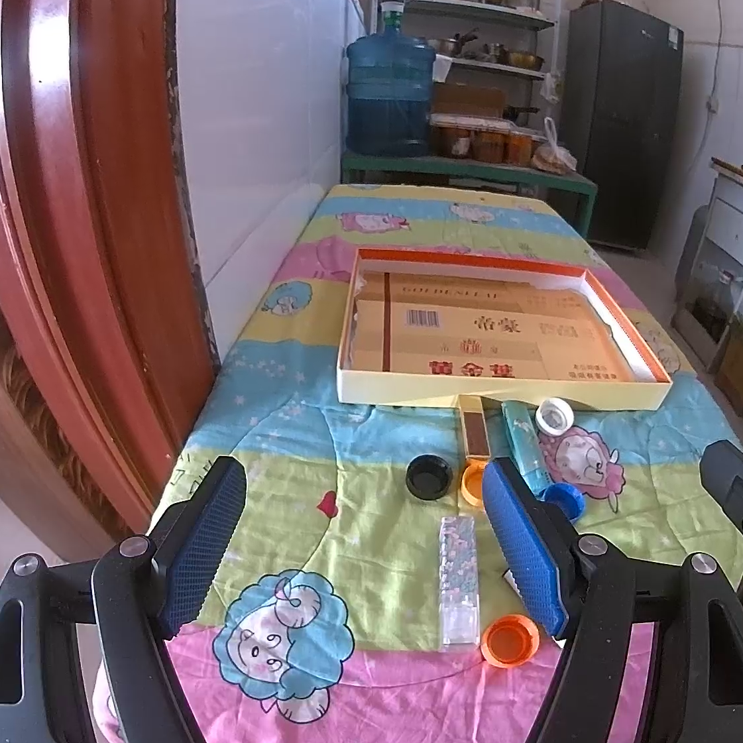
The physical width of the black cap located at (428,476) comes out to 3.1 centimeters.
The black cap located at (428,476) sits 26.4 centimeters from the camera.
